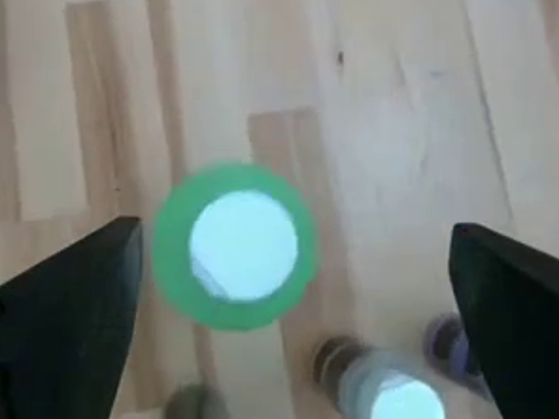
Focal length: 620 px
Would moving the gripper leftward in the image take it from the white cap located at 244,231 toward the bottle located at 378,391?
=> No.
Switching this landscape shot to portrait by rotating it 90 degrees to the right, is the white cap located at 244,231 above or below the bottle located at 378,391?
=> Above.
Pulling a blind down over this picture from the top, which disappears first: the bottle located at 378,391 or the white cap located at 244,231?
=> The white cap.
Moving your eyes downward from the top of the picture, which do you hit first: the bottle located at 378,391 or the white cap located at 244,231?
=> The white cap.
